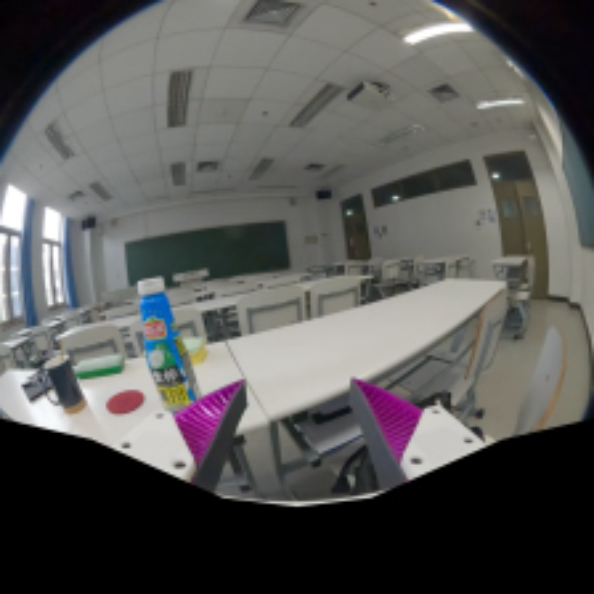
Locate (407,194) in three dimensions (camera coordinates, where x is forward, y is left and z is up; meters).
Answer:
(4.789, -2.658, 2.450)

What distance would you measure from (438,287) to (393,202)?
5.140m

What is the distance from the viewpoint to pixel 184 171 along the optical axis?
360.6 centimetres

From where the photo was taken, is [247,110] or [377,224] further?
[377,224]

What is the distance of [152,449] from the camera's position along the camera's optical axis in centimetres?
6.9

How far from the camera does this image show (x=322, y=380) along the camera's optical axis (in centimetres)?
37.5

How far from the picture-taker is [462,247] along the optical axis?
3.868 m

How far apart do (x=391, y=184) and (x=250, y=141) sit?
3.744m

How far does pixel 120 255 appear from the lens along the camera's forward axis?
477.7 centimetres

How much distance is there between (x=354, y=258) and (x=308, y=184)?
2.688 metres

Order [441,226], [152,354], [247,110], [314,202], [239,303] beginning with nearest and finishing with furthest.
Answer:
[152,354] < [239,303] < [247,110] < [441,226] < [314,202]

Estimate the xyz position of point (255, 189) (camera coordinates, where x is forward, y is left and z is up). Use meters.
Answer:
(5.995, 1.163, 2.998)

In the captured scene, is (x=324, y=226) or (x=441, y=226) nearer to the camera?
(x=441, y=226)

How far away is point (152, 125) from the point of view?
71.90 inches

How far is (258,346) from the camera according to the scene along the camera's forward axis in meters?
0.576

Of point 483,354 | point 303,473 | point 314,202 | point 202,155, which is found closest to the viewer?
point 483,354

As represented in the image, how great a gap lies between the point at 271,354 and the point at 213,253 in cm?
605.0

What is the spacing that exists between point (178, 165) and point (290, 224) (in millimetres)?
4201

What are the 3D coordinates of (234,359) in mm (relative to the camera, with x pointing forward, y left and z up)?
(507, 144, -145)

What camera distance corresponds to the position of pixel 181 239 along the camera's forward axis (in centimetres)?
554.4

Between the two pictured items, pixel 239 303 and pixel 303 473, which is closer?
pixel 303 473

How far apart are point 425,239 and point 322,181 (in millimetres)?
3336

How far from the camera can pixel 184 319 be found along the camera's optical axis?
115.1 centimetres
